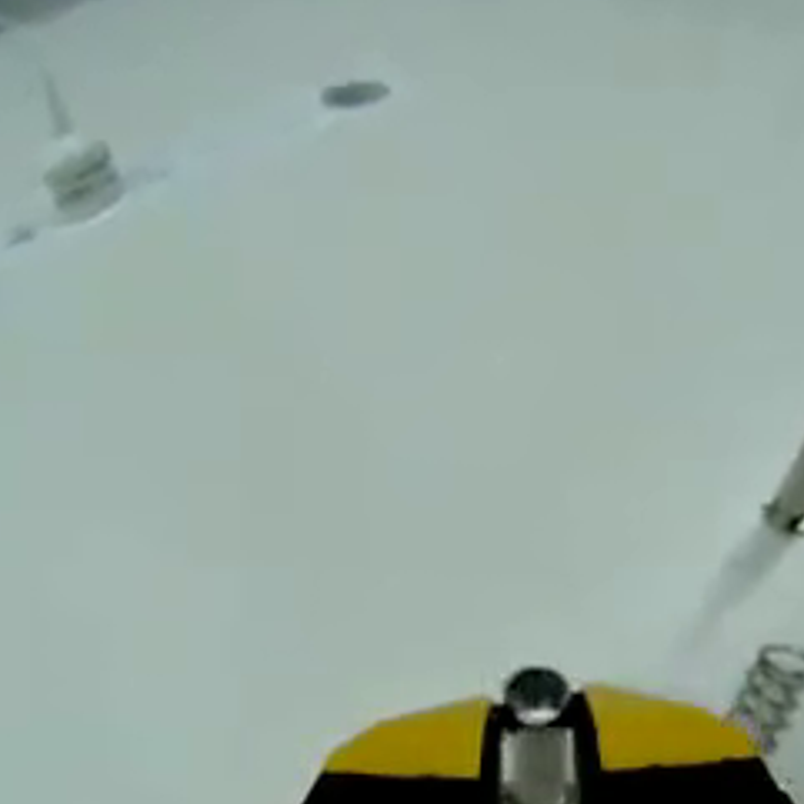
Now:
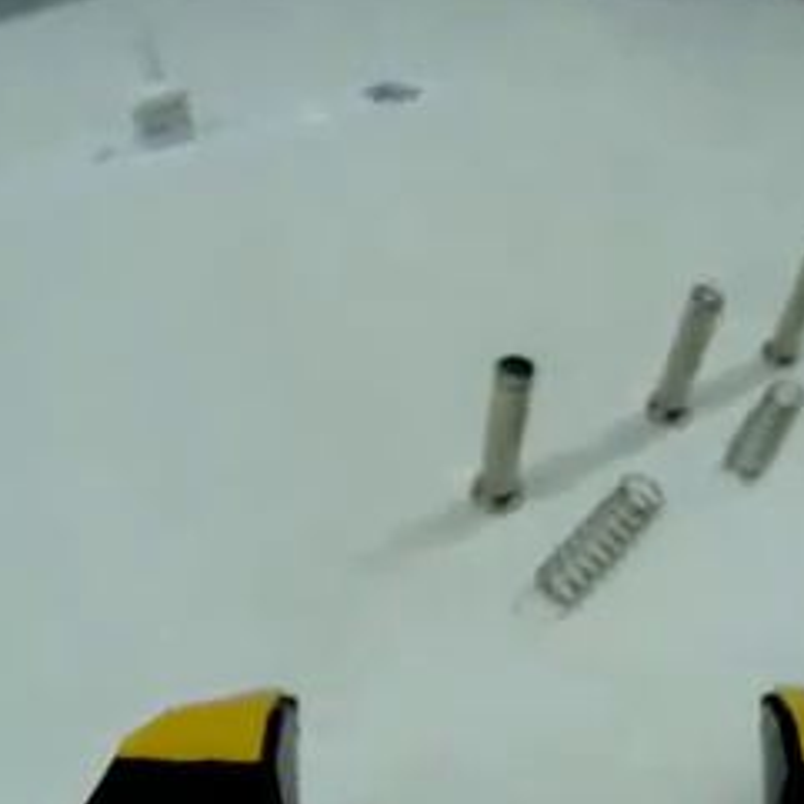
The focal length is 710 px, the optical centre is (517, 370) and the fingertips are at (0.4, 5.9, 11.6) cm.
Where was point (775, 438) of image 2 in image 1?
out of view
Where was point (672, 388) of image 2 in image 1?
[798, 491]
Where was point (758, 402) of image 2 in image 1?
out of view
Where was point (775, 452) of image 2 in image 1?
out of view
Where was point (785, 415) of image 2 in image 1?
out of view
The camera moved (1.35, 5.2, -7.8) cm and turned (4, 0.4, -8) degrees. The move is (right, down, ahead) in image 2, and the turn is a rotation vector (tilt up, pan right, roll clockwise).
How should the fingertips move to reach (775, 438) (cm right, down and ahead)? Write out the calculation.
In image 1: out of view, so can't triangulate
Estimated depth ≈ 26.3 cm
Right of the camera ≈ 10.0 cm
Down from the camera ≈ 2.7 cm
From the fingertips = (right, down, depth) - fingertips = (10.0, 2.7, 26.3) - (0.4, 5.9, 11.6) = (9.6, -3.2, 14.7) cm
Between the fingers? no
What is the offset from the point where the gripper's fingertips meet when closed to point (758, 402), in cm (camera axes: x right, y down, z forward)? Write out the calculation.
In image 1: out of view, so can't triangulate
Estimated depth ≈ 27.6 cm
Right of the camera ≈ 9.8 cm
Down from the camera ≈ 1.3 cm
From the fingertips = (right, down, depth) - fingertips = (9.8, 1.3, 27.6) - (0.4, 5.9, 11.6) = (9.4, -4.6, 16.0) cm
Between the fingers? no
